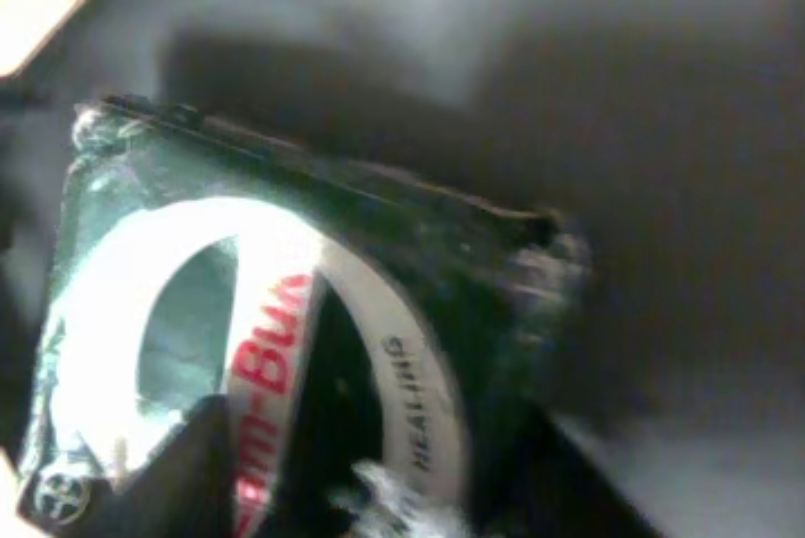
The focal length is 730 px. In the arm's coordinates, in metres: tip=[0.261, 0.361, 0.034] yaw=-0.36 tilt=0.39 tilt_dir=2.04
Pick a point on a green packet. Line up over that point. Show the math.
Green packet: pixel (286, 280)
Going straight down, the gripper lands at: (346, 440)
Offset right in the image ≈ -0.004 m
Offset up in the image ≈ 0.024 m
Image right, in the arm's axes = (cos(yaw), sin(yaw)) = (cos(-0.36), sin(-0.36)) = (0.936, -0.352)
Image up, in the arm's axes = (-sin(yaw), cos(yaw)) = (0.352, 0.936)
Move = offset right × image right + offset up × image up = -0.004 × (0.936, -0.352) + 0.024 × (0.352, 0.936) = (0.005, 0.024) m
Goal = tip + move = (0.261, 0.361) + (0.005, 0.024) = (0.266, 0.385) m
Distance to move = √(0.005² + 0.024²) = 0.025 m
Lined up before moving (within 0.02 m)? 0.025 ≥ 0.02, so no
